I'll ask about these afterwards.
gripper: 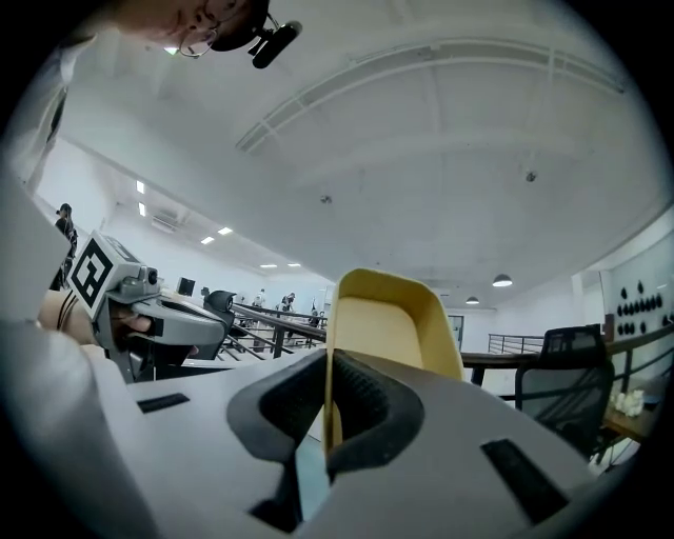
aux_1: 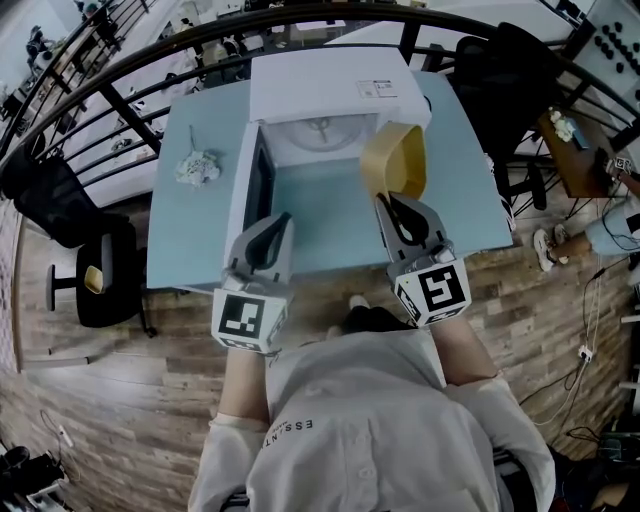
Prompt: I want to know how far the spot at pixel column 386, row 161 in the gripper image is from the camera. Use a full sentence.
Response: The spot at pixel column 386, row 161 in the gripper image sits about 2.21 m away.

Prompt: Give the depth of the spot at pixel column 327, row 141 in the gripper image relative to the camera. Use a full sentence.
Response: The camera is 2.04 m from the spot at pixel column 327, row 141 in the gripper image.

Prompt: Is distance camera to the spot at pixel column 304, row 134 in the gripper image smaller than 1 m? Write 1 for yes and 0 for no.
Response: 0

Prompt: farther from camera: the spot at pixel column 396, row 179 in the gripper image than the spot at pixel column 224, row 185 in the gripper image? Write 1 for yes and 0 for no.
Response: 1

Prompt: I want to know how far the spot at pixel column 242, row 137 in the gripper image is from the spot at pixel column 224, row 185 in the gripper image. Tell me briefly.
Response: Close to 0.76 m.

